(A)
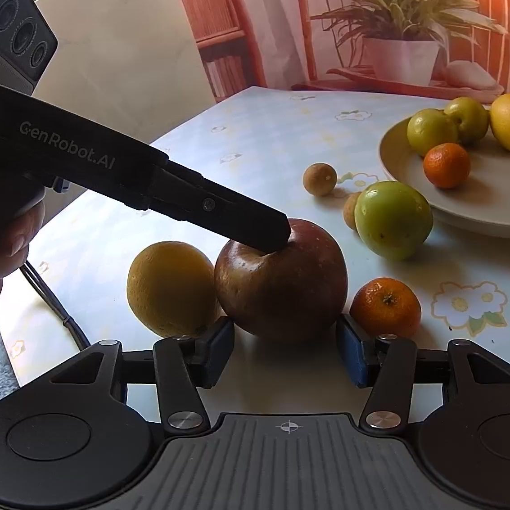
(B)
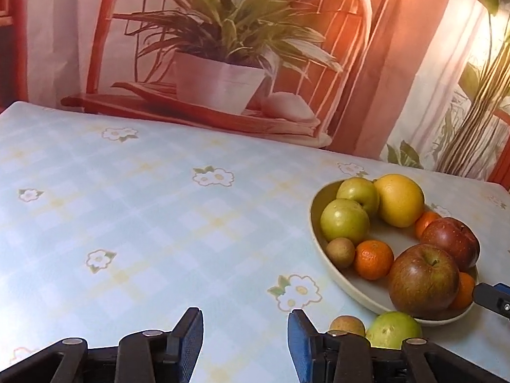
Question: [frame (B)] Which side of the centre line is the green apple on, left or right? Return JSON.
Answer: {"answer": "right"}

